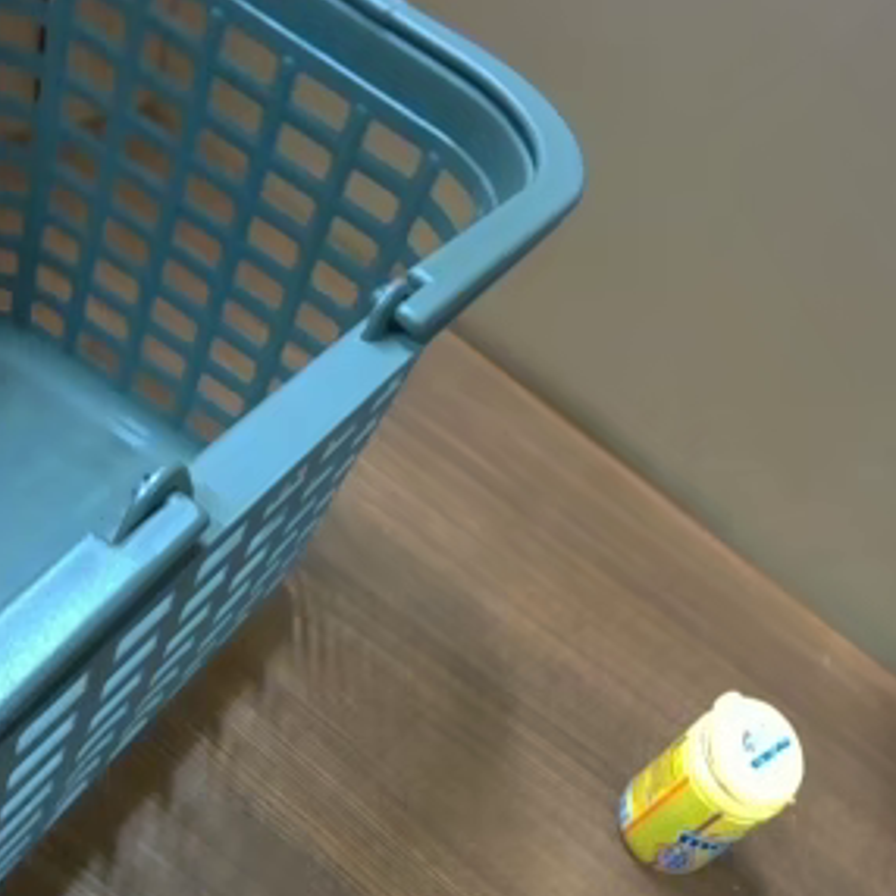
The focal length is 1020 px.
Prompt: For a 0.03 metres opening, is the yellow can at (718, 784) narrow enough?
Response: No

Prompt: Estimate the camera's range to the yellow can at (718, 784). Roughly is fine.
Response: Approximately 47 centimetres

